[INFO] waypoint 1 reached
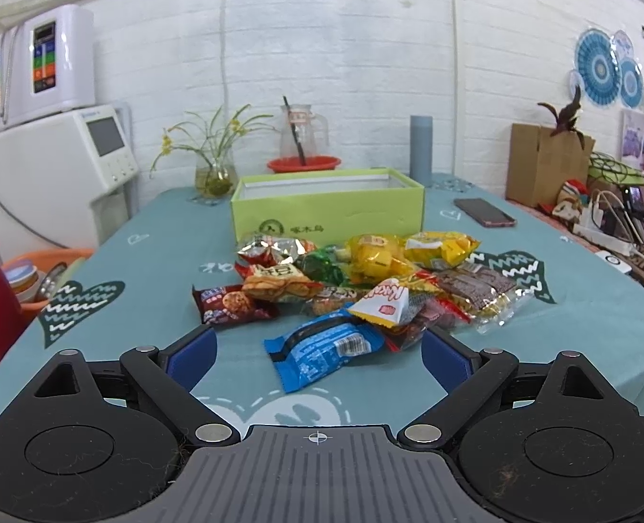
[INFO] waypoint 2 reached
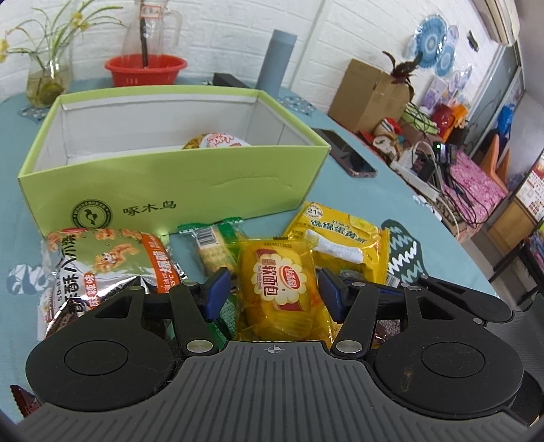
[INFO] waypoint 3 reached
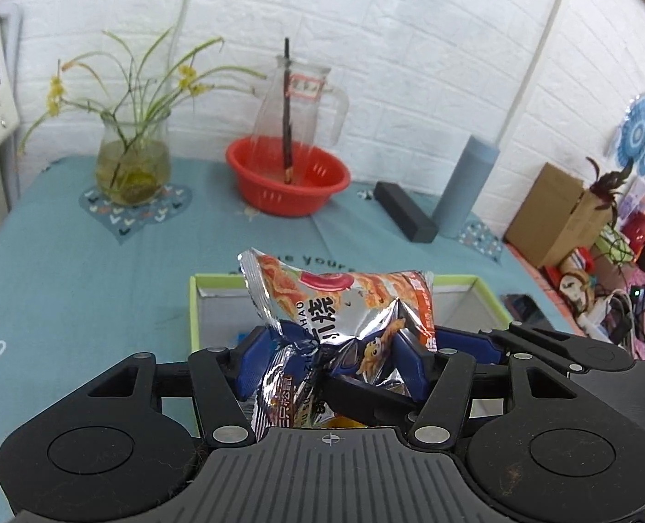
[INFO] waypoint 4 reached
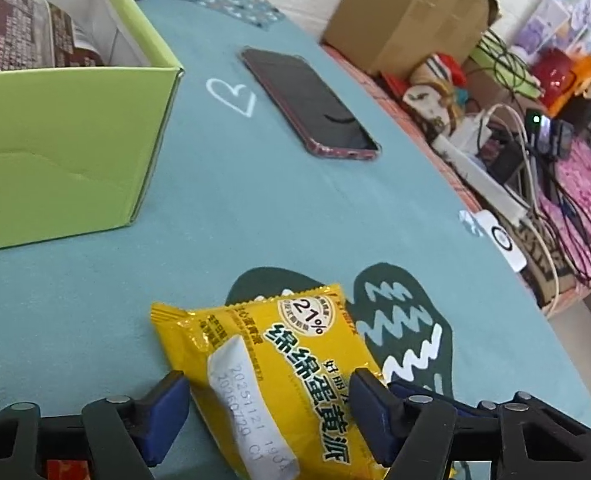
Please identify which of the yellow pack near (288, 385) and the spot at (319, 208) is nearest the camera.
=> the yellow pack near (288, 385)
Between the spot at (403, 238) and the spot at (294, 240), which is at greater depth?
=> the spot at (403, 238)
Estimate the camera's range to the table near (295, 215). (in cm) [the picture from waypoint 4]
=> 27.5 centimetres
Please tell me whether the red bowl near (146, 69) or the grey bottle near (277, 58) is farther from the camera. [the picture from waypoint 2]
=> the grey bottle
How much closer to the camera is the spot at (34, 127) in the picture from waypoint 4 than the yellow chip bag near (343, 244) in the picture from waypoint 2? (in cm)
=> 9.6 centimetres
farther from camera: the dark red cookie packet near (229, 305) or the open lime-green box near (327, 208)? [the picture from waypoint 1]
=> the open lime-green box
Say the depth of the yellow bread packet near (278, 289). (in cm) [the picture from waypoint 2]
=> 15.3 centimetres
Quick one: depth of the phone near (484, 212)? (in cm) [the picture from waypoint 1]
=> 65.6 centimetres
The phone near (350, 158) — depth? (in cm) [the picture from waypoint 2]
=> 46.3 centimetres
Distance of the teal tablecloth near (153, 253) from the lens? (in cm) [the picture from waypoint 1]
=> 55.1 centimetres
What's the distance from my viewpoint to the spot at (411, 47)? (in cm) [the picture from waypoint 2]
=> 84.2 centimetres
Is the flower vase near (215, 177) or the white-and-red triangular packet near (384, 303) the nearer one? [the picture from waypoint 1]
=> the white-and-red triangular packet
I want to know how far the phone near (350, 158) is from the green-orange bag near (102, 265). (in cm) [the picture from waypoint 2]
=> 43.9 centimetres
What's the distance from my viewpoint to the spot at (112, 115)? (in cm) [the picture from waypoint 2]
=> 24.5 centimetres
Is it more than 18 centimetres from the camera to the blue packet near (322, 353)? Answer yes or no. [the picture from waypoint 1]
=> yes
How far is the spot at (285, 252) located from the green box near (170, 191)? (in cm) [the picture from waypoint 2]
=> 10.3 centimetres
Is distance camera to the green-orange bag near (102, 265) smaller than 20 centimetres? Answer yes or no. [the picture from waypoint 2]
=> yes
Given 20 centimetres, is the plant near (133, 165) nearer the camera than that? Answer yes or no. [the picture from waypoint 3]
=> no
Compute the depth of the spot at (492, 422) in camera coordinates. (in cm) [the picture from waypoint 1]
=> 6.1 centimetres
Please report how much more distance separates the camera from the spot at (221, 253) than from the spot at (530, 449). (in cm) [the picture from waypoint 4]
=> 14.8 centimetres
